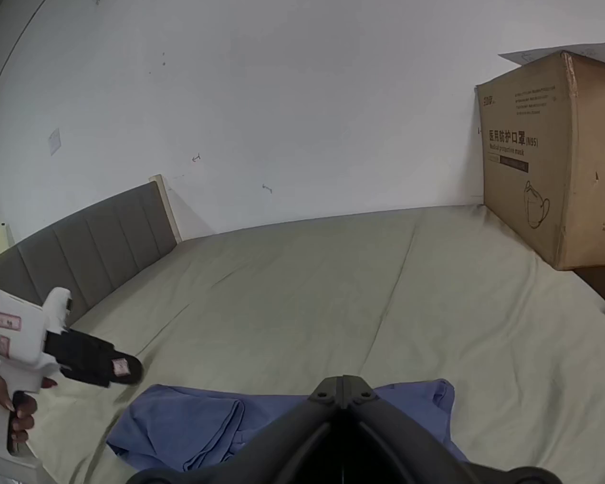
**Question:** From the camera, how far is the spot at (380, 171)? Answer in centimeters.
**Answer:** Approximately 104.6 cm

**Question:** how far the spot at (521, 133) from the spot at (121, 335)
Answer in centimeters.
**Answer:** Approximately 120.3 cm

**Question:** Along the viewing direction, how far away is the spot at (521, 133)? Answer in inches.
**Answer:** Approximately 21.3 in

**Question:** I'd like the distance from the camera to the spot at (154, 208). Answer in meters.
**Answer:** Approximately 1.244 m

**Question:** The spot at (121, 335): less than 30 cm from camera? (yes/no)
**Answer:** No

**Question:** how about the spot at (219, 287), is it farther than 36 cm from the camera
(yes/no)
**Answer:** Yes

